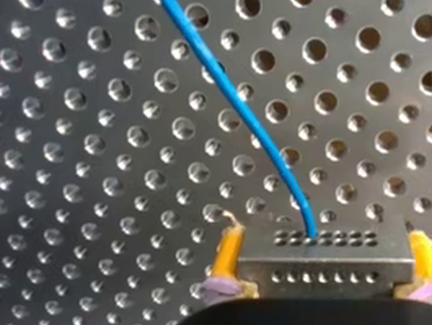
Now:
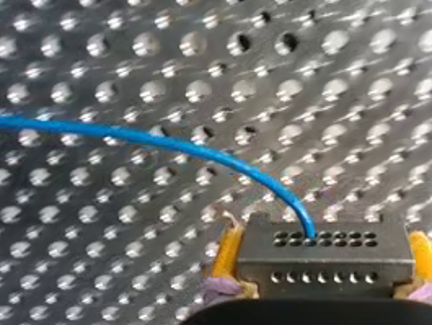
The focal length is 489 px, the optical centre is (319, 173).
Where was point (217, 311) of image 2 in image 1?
on the gripper
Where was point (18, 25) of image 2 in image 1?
out of view
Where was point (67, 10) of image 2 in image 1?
out of view
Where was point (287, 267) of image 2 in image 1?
moved
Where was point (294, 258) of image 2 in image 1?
moved
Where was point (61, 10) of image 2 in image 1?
out of view
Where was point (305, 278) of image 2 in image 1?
moved
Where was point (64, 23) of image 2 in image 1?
out of view
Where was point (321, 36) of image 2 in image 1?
out of view
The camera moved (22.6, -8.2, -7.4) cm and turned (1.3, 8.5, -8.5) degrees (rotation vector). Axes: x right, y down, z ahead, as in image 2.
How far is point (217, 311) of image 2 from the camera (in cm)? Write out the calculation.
In image 1: it moves with the camera, so can't triangulate
Depth: about 8.2 cm
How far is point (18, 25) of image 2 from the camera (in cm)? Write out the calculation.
In image 1: out of view, so can't triangulate
Depth: about 20.6 cm
